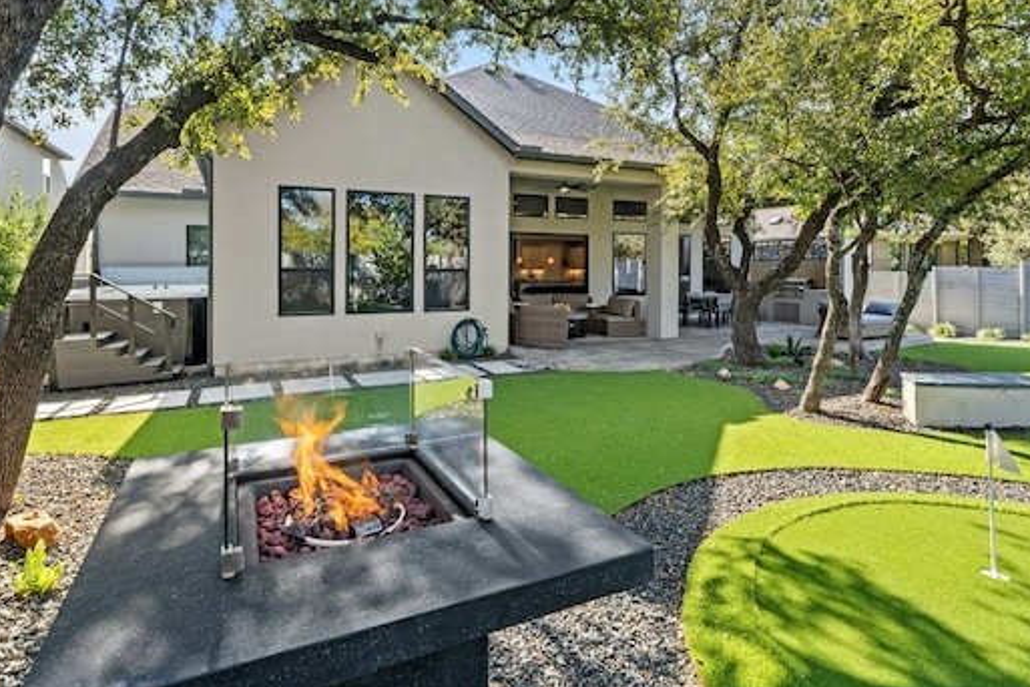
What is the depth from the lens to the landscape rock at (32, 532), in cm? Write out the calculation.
Edges: (3, 530), (61, 530)
Real size parallel to the image plane ≈ 39.1 cm
Apparent size = 61 - 3 = 58 px
Focal length ≈ 580 px
Distance = focal length × real size / apparent size = 580 × 39.1 / 58 = 391.0 cm
